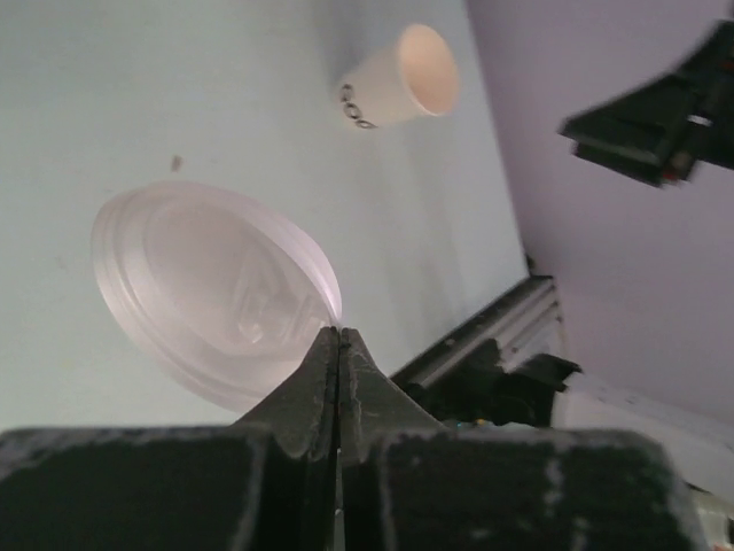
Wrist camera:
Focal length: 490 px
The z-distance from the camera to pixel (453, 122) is 69.3 cm.
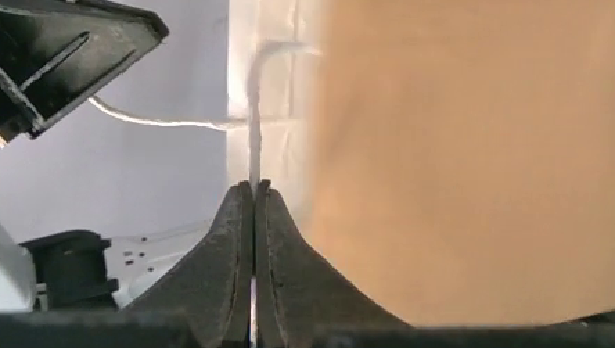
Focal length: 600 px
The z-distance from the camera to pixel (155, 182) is 92.4 cm.
